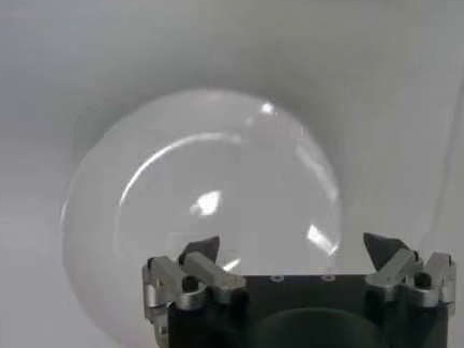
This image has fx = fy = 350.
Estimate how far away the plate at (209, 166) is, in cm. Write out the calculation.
Actual size ≈ 30.7 cm
Edges: (64, 266), (319, 149)
Size in pixels = √((319 - 64)² + (266 - 149)²) = 281 px
Depth = focal length × actual size / size in pixels = 350 × 30.7 / 281 = 38.2 cm
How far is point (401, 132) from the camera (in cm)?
49.2
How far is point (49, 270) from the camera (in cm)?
37.1
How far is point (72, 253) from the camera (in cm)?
36.1
